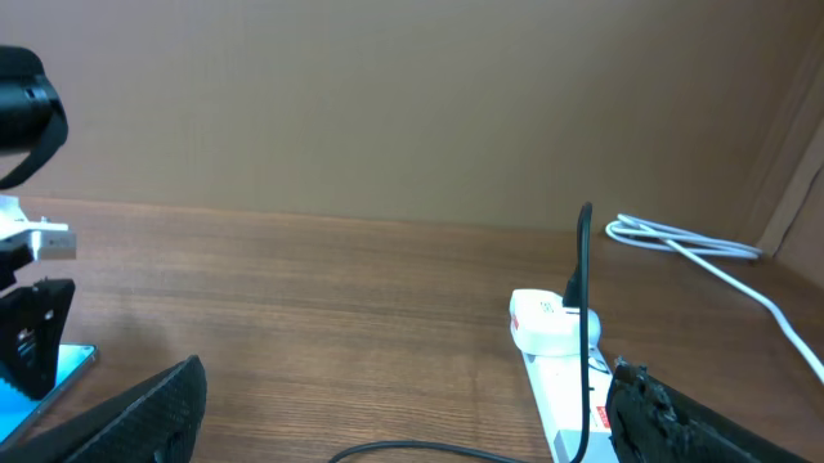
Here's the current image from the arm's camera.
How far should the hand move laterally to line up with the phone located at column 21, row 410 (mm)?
Just about 268 millimetres to the left.
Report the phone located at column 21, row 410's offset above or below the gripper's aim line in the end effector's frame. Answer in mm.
It's 162 millimetres down in the gripper's frame.
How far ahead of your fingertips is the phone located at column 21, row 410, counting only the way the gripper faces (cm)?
Around 14 centimetres to go.
